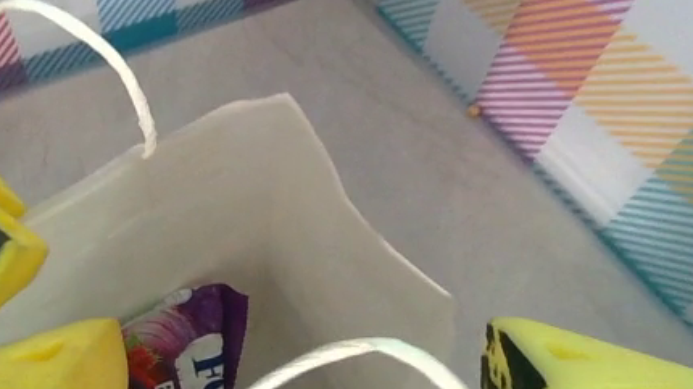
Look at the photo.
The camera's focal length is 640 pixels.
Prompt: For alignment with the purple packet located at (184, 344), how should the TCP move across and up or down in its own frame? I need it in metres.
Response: 0.063 m to the left / 0.199 m down.

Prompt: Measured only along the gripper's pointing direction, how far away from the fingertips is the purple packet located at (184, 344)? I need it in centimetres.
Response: Approx. 19.0 cm.

